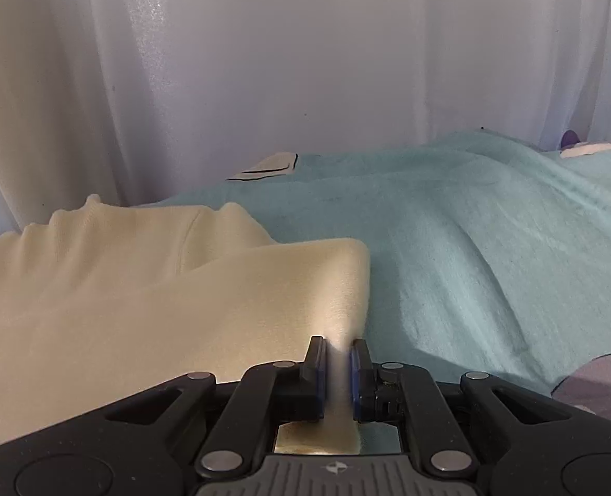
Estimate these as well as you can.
front-most of point (x=56, y=121), point (x=577, y=139): Point (x=56, y=121).
camera range to point (x=562, y=159): 26 cm.
d(point (x=334, y=252), point (x=562, y=159)): 22 cm.
point (x=433, y=233) depth: 22 cm.
